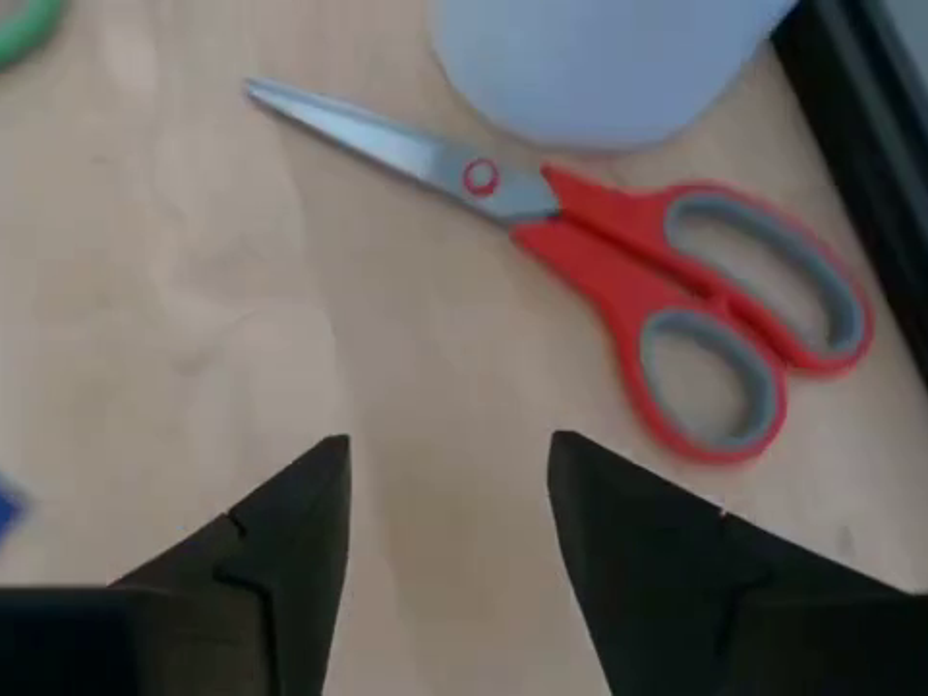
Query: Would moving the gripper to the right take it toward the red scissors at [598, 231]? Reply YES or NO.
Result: YES
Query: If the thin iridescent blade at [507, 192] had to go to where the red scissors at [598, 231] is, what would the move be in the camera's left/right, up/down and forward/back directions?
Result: Right 2.5 cm, then down 1.2 cm, then back 0.4 cm
